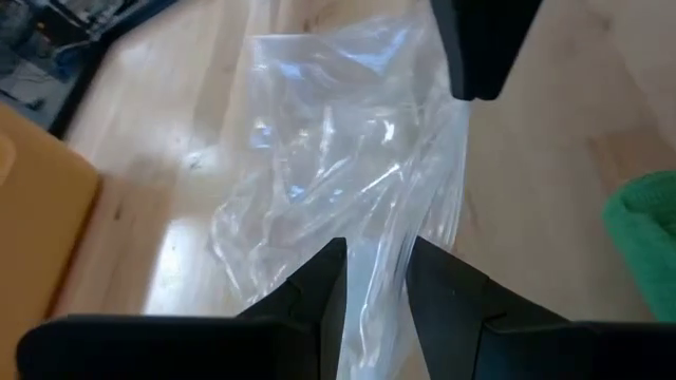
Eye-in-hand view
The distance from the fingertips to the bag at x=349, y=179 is 10cm.
